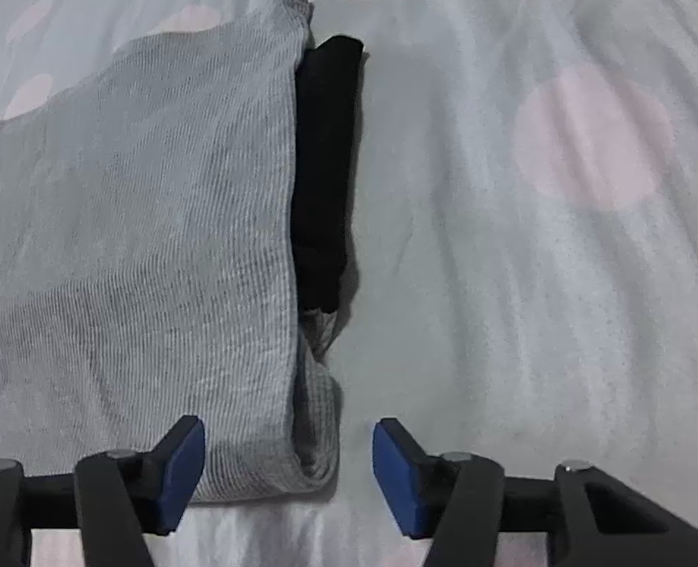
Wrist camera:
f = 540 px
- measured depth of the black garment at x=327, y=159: 22.2 cm
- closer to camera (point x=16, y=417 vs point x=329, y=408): point x=329, y=408
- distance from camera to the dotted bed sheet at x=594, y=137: 19.4 cm
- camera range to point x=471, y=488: 8.4 cm
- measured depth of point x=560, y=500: 7.9 cm
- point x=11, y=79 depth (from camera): 40.0 cm
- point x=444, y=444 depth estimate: 16.1 cm
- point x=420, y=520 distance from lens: 9.0 cm
